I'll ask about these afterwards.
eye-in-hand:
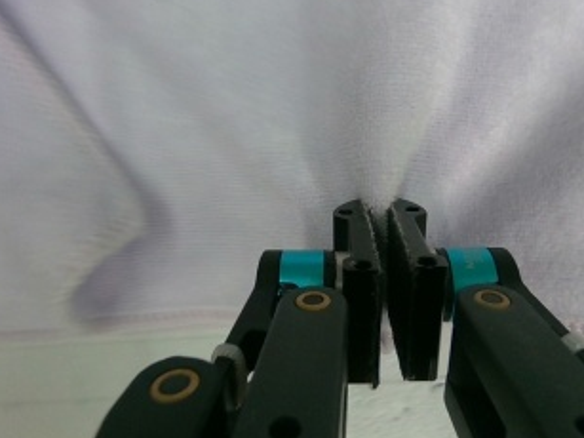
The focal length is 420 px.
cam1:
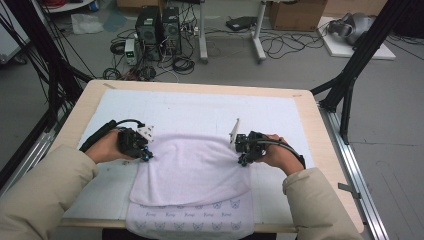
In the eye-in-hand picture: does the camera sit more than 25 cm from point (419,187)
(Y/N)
N
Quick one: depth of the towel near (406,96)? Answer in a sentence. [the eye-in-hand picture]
It's roughly 11.8 cm from the lens.
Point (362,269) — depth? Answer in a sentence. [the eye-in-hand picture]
That's 7.8 cm.
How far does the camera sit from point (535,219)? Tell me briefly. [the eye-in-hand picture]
11.9 cm or so.
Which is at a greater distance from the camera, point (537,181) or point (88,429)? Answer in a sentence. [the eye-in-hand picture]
Point (88,429) is further away.
